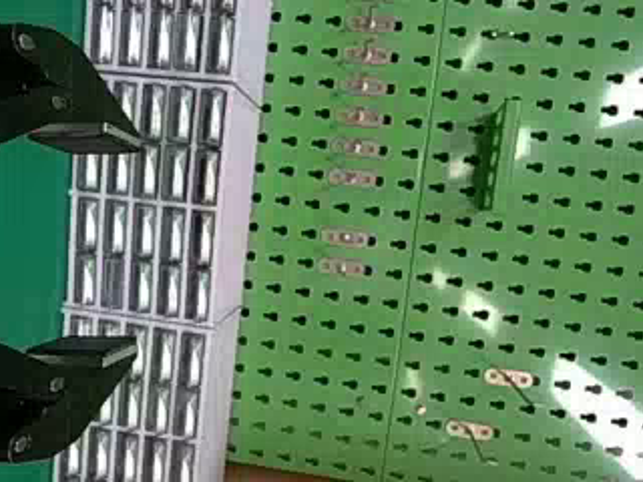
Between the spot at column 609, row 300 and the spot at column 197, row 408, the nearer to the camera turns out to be the spot at column 197, row 408.
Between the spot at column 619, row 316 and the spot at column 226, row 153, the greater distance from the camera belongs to the spot at column 619, row 316.
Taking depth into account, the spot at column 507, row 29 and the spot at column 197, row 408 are 740 mm apart.
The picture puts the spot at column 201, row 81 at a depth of 579 mm.
